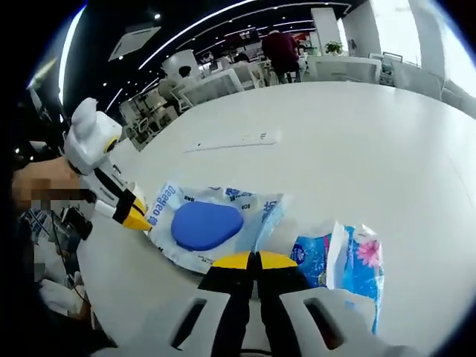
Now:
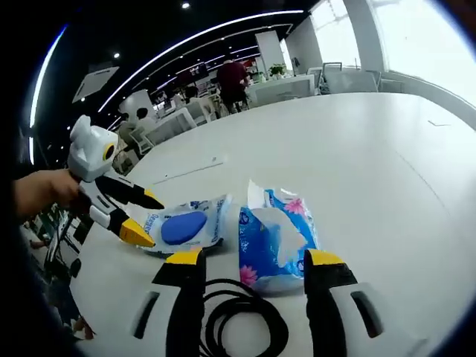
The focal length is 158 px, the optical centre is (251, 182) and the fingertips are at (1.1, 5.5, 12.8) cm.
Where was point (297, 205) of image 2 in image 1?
[373, 252]
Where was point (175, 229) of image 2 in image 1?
[194, 227]
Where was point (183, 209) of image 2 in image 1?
[213, 194]
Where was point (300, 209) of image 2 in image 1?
[375, 259]
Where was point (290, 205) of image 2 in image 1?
[364, 249]
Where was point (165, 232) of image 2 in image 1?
[178, 226]
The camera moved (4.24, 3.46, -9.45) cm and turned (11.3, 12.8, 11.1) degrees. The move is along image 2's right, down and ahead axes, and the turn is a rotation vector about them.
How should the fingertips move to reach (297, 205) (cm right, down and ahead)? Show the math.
Match in image 1: (373, 252)
Lens distortion: too large to triangulate
Depth ≈ 23.3 cm
Right of the camera ≈ 7.1 cm
Down from the camera ≈ 3.6 cm
Offset = (right, down, depth) - fingertips = (7.1, 3.6, 23.3) - (1.1, 5.5, 12.8) = (6.0, -1.9, 10.5) cm
Between the fingers? no
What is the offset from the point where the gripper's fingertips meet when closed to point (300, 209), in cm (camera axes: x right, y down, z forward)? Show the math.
Match in image 1: (375, 259)
Lens distortion: too large to triangulate
Depth ≈ 22.7 cm
Right of the camera ≈ 7.5 cm
Down from the camera ≈ 4.1 cm
Offset = (right, down, depth) - fingertips = (7.5, 4.1, 22.7) - (1.1, 5.5, 12.8) = (6.4, -1.4, 9.9) cm
Between the fingers? no
